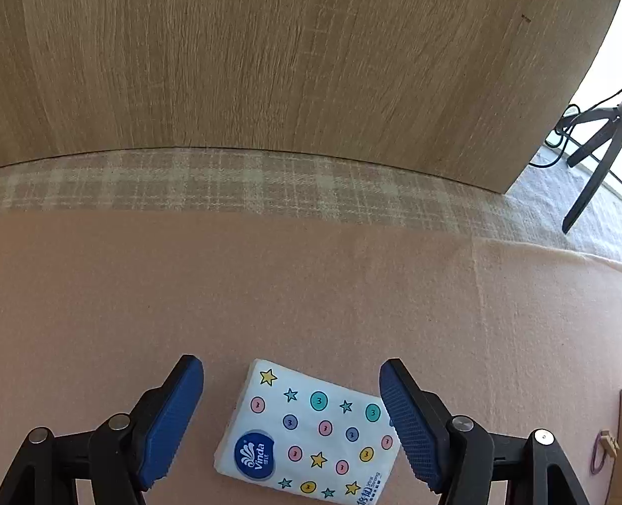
How much distance separates the camera from the point at x=347, y=36?
A: 9.6 centimetres
B: 13.8 centimetres
C: 6.7 centimetres
=> B
distance from camera to the point at x=98, y=280?
A: 8.5 centimetres
B: 14.1 centimetres
=> B
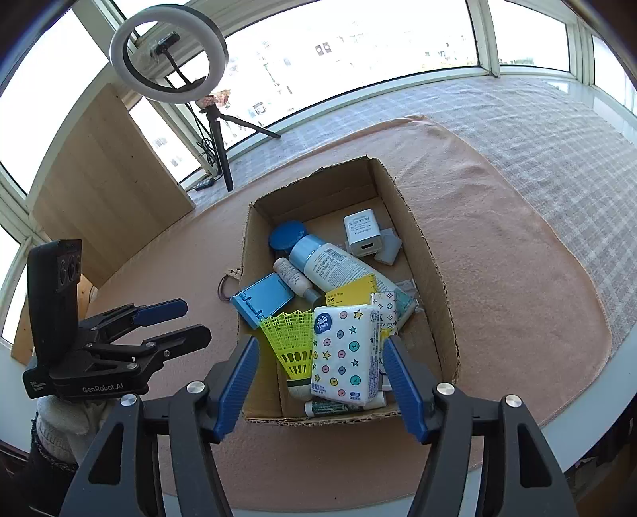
How much distance separates the camera from the point at x=408, y=465?
A: 6.7 centimetres
B: 4.4 centimetres
C: 15.5 centimetres
D: 10.2 centimetres
=> C
distance from camera to the point at x=302, y=477?
A: 43.4 centimetres
B: 67.8 centimetres
C: 17.8 centimetres
D: 27.8 centimetres
=> C
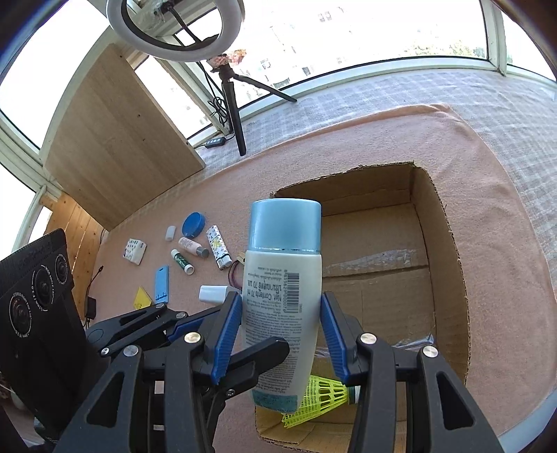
How much distance separates the camera from the point at x=426, y=331?
A: 16.1 centimetres
B: 33.2 centimetres
C: 68.2 centimetres
=> A
distance from camera to the point at x=423, y=182?
A: 17.3 centimetres
B: 42.3 centimetres
C: 27.1 centimetres
D: 11.1 centimetres
=> A
